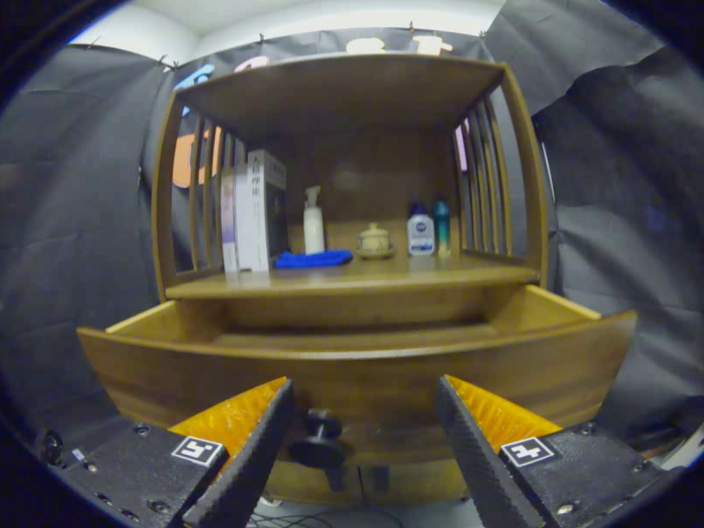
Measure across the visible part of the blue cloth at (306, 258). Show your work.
Physical span ≈ 14.8 cm
Opposite edges: (276, 260), (351, 257)
Apparent span = √((351 − 276)² + (260 − 257)²) = 75 px
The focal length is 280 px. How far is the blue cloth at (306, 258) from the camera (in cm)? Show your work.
Distance from the camera = focal length × physical span / apparent span = 280 × 14.8 / 75 = 55.3 cm
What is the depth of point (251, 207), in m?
0.491
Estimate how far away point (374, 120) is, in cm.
55.2
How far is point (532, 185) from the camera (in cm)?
30.9
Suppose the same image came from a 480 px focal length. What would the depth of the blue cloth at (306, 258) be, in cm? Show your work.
Distance from the camera = focal length × physical span / apparent span = 480 × 14.8 / 75 = 94.7 cm
